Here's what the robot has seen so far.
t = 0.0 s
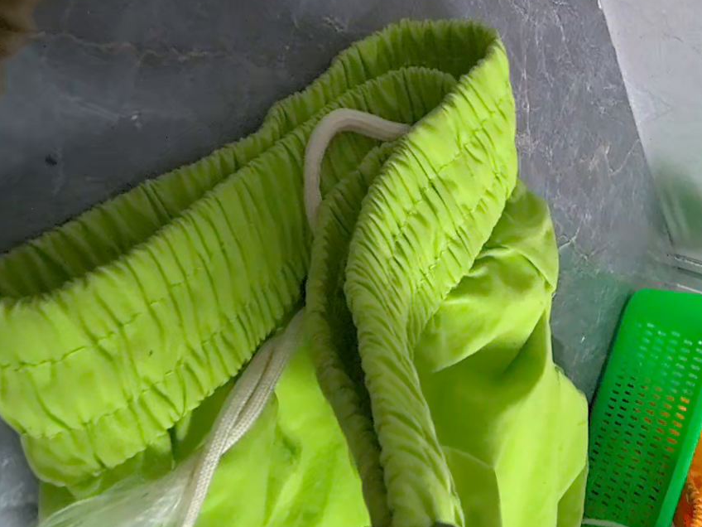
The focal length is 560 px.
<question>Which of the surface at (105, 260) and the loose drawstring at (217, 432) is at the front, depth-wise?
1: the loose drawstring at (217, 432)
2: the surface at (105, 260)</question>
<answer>2</answer>
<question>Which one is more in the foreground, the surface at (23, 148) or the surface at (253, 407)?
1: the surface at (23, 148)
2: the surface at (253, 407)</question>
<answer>1</answer>
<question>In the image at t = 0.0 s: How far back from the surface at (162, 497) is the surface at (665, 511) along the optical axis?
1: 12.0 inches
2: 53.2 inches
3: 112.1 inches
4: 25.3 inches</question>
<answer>1</answer>
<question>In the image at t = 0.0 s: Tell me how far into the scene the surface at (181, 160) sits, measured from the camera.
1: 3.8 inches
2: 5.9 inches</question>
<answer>2</answer>
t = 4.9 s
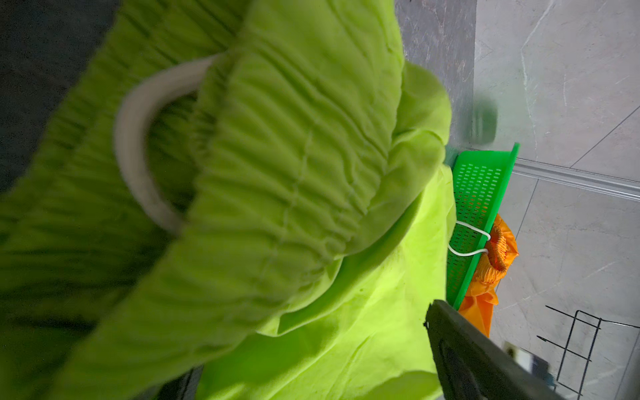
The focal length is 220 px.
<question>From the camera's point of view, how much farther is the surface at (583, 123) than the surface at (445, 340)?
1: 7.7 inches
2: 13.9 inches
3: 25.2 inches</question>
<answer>2</answer>
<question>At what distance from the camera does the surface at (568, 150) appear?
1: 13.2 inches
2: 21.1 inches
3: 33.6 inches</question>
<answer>2</answer>
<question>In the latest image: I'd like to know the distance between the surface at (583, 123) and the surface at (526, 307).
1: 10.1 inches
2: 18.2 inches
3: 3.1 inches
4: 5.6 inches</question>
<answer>2</answer>
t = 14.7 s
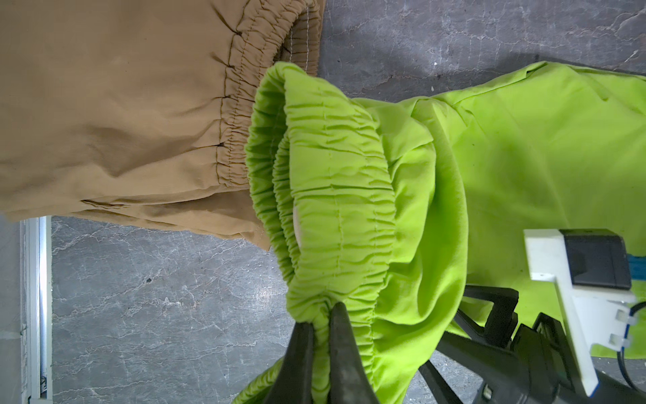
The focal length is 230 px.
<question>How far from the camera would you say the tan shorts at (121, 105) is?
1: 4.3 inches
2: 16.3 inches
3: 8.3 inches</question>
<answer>3</answer>
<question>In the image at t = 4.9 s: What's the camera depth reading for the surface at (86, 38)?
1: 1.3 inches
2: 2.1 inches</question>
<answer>2</answer>
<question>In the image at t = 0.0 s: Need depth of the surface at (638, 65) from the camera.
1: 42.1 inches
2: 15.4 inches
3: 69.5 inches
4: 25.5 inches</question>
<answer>2</answer>
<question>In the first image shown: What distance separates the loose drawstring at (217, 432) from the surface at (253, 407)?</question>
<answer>0.4 inches</answer>
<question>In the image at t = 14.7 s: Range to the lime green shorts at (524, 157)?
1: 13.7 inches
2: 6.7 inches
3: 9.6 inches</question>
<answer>3</answer>
